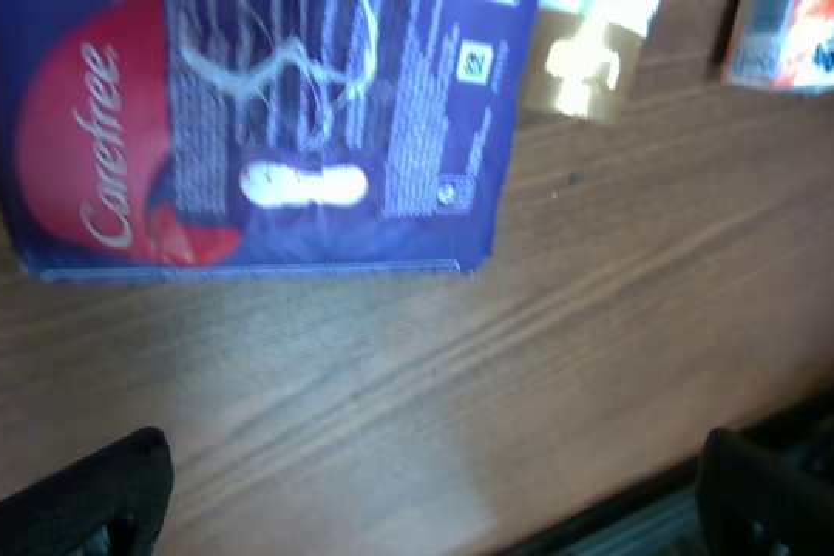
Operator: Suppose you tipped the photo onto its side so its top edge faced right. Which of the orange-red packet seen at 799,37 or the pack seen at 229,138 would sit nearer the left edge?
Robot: the pack
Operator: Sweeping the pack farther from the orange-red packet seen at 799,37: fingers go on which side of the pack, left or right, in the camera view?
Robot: right
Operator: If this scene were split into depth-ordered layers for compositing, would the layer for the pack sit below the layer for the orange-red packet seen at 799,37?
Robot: no
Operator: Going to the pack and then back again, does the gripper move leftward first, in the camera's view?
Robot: yes
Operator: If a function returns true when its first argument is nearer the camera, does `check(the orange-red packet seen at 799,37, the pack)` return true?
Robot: no
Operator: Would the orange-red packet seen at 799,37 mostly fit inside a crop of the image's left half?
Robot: no
